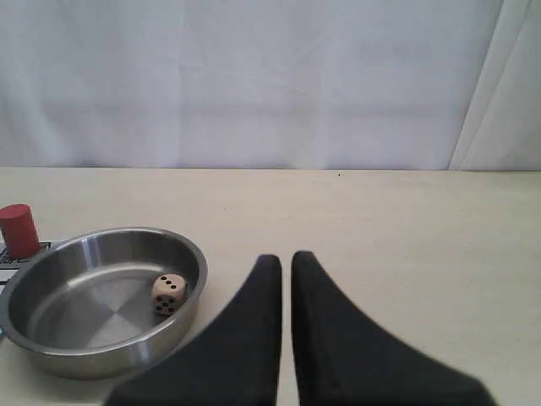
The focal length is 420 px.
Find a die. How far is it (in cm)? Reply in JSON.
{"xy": [170, 287], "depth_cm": 40.3}
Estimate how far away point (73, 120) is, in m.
0.69
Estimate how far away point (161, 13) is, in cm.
61.4
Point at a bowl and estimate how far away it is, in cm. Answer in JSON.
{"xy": [78, 309], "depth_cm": 41.3}
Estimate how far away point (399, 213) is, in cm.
60.0
